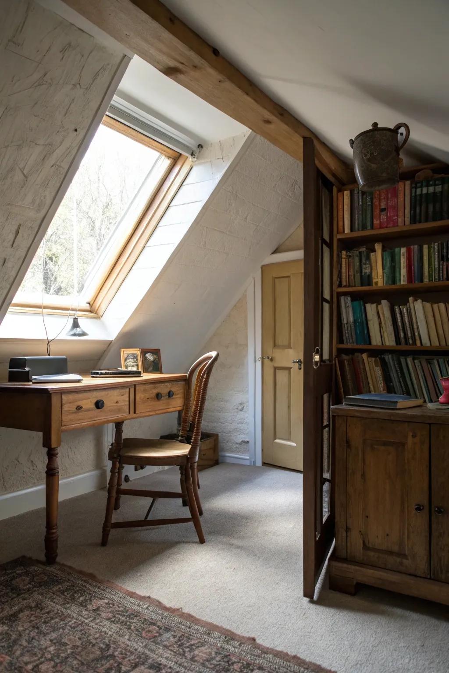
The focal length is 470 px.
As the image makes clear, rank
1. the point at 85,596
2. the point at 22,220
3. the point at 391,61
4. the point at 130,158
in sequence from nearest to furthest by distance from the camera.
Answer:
the point at 391,61, the point at 85,596, the point at 22,220, the point at 130,158

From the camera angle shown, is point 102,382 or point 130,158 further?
point 130,158

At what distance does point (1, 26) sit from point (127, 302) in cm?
176

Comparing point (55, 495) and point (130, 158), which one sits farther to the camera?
point (130, 158)

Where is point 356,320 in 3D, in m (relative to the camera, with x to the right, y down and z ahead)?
(0.70, -0.09, 2.52)

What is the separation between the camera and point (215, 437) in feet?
13.0

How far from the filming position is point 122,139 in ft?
9.18

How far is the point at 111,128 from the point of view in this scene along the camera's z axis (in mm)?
2629

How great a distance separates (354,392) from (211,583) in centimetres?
116

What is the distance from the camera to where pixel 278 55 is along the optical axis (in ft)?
5.27

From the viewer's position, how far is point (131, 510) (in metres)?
2.80

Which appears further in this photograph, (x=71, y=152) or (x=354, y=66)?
(x=71, y=152)

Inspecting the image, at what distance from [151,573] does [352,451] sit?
1.00 meters

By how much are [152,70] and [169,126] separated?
1.61 feet

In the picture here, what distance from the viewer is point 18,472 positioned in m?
2.78

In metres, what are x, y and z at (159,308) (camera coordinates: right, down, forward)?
(-0.46, -0.20, 3.33)

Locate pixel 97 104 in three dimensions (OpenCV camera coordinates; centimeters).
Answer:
(-55, -100, 205)

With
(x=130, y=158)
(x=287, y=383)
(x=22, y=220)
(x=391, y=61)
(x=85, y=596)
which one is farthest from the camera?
(x=287, y=383)

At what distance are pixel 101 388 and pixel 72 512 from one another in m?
0.90

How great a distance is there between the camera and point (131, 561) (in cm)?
212

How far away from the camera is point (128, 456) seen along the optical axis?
2.32 metres

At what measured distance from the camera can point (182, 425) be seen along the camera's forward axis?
9.29 feet

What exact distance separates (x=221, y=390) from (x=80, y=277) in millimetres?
1636
